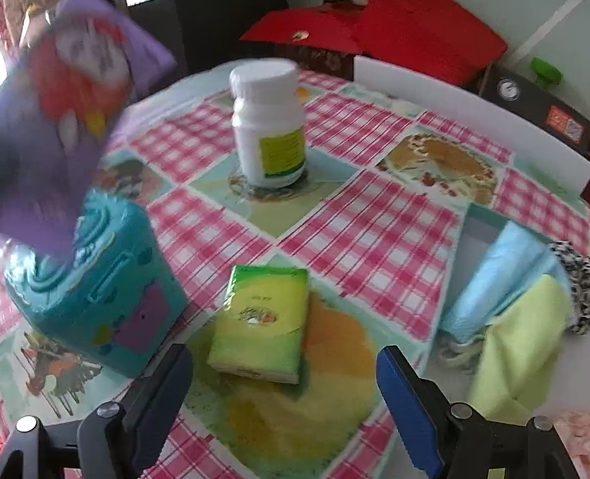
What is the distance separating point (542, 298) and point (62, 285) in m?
0.237

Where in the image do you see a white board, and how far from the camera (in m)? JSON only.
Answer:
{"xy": [472, 123], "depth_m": 0.371}

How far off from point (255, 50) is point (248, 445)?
0.806 meters

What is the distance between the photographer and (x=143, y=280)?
135 mm

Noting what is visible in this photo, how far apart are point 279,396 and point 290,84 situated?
20.4 centimetres

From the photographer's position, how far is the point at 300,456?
0.131 meters

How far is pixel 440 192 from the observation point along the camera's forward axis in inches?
10.17

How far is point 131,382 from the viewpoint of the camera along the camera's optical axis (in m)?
0.157

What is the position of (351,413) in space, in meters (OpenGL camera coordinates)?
(0.031, -0.092, -0.145)

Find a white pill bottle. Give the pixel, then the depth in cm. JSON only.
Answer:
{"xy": [269, 123], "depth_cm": 21.8}

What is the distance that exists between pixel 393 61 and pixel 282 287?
430 millimetres

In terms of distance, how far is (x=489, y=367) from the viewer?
0.397 ft

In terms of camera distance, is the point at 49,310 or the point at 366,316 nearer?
the point at 49,310

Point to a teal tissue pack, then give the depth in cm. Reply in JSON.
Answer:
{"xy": [101, 293], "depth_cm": 11.0}

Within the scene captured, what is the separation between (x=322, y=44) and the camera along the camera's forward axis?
1.606 feet

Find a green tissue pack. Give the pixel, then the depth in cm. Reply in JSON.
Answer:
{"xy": [258, 322], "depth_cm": 15.9}

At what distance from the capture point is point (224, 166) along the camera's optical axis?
0.294m

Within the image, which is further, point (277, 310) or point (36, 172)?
point (277, 310)

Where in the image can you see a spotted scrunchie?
(580, 283)

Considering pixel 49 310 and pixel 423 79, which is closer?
pixel 49 310

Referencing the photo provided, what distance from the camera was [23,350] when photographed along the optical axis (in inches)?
6.36

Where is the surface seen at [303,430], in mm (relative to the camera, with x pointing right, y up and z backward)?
(5, -100, -140)
